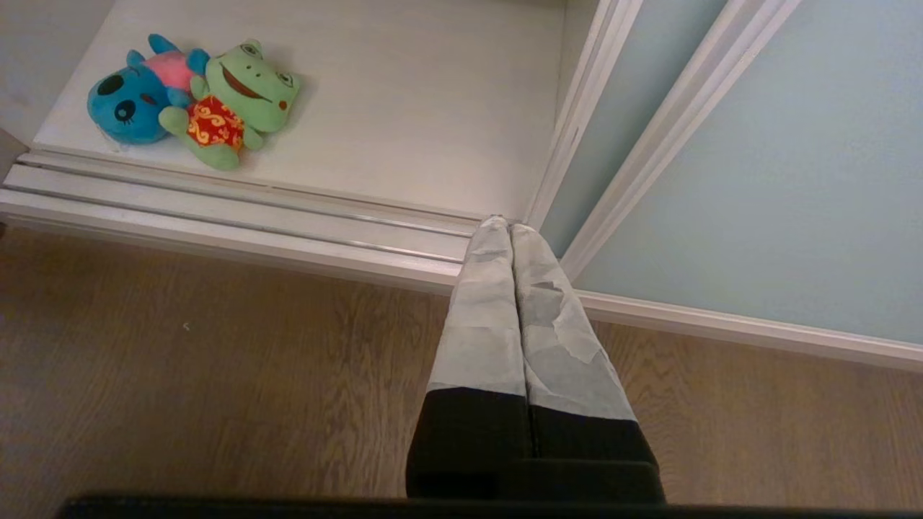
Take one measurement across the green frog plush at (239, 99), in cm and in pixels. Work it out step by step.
True span ≈ 17.2 cm
Endpoints: (192, 150), (271, 66)
Span in pixels = √((271 − 192)² + (150 − 66)²) = 115 px
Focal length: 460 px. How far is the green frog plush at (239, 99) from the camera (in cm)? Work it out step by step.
Distance from the camera = focal length × true span / span in pixels = 460 × 17.2 / 115 = 68.8 cm
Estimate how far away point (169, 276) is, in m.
0.745
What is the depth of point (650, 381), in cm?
74.4
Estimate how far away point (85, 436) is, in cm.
65.5
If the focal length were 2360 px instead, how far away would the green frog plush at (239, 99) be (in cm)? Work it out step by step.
Distance from the camera = focal length × true span / span in pixels = 2360 × 17.2 / 115 = 353.0 cm
